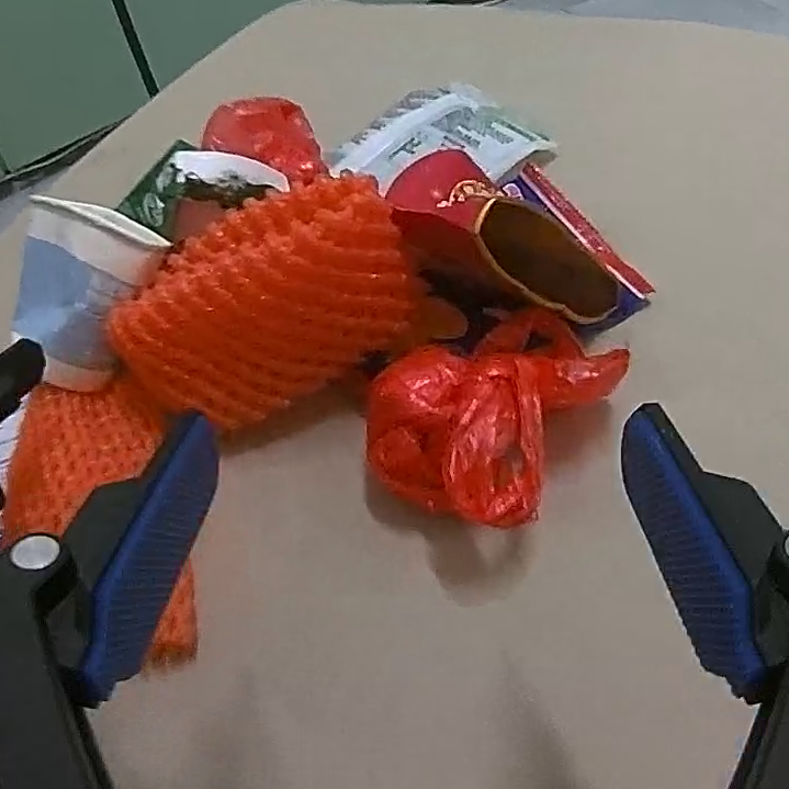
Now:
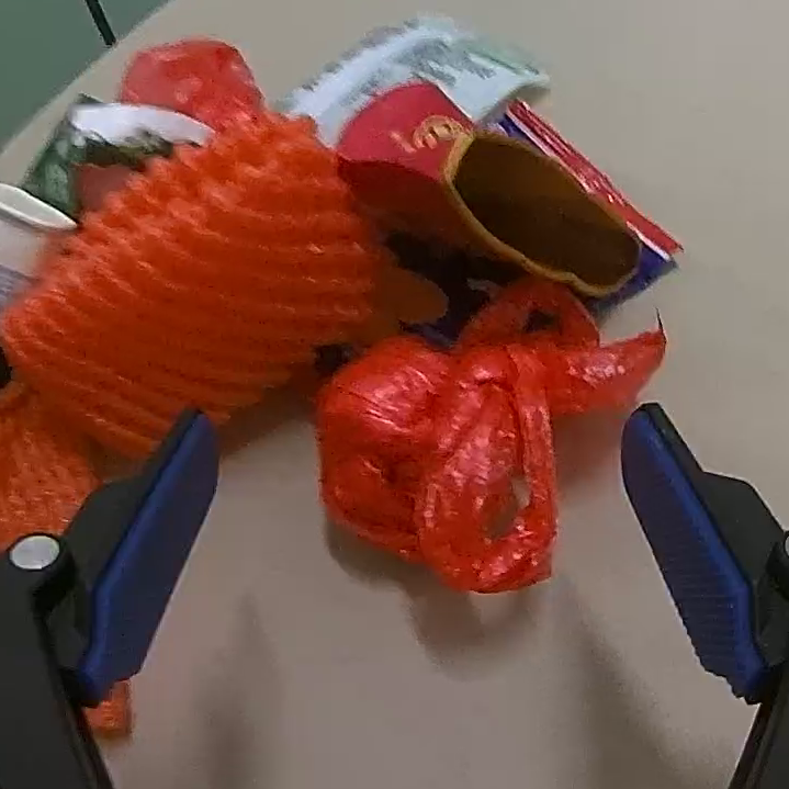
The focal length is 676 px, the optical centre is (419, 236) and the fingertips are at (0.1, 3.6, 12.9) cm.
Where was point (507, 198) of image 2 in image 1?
[520, 247]
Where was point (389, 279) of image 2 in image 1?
[424, 302]
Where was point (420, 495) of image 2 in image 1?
[445, 455]
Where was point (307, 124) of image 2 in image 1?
[372, 181]
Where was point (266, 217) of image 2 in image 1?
[338, 250]
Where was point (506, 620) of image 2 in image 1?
[503, 562]
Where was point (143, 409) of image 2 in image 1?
[223, 393]
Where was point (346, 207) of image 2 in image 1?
[397, 247]
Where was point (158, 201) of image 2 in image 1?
[252, 232]
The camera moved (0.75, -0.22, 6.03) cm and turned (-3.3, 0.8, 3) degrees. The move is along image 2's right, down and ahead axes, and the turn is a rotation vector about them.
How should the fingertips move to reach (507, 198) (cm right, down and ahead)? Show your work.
Match in image 1: (520, 247)
Lens distortion: small
Without the rotation = (520, 247) rotated by (3.3, -0.8, -3) degrees = (510, 203)
Disparity in y = 203 − 198 = 5 px, too small to triangulate
Depth ≈ 17.7 cm
Right of the camera = (x − centre x) × depth ÷ focal length = (507 − 419) × 17.7 ÷ 676 = 2.3 cm
Down from the camera = (y − centre y) × depth ÷ focal length = (198 − 236) × 17.7 ÷ 676 = -1.0 cm
Offset = (right, down, depth) − fingertips = (2.3, -1.0, 17.7) − (0.1, 3.6, 12.9) = (2.2, -4.6, 4.8) cm
Would the fingertips close on that exact spot? no
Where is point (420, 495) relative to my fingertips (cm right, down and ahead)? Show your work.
Match in image 1: (445, 455)
Lens distortion: small
Without the rotation = (445, 455) rotated by (3.3, -0.8, -3) degrees = (445, 411)
Disparity in y = 411 − 495 = -84 px
Pixels from centre = 411 − 236 = 175 px
Depth = (focal length × move down − pixels from centre × move ahead) ÷ disparity = (676 × (-0.22) − 175 × 6.03) ÷ (-84) = (-148.72 − 1055.25) ÷ (-84) = -1203.97 ÷ (-84) = 14.3 cm
Right of the camera ≈ 0.0 cm
Down from the camera ≈ 5.8 cm
Offset = (right, down, depth) − fingertips = (0.0, 5.8, 14.3) − (0.1, 3.6, 12.9) = (-0.1, 2.2, 1.4) cm
Would the fingertips close on that exact spot? no
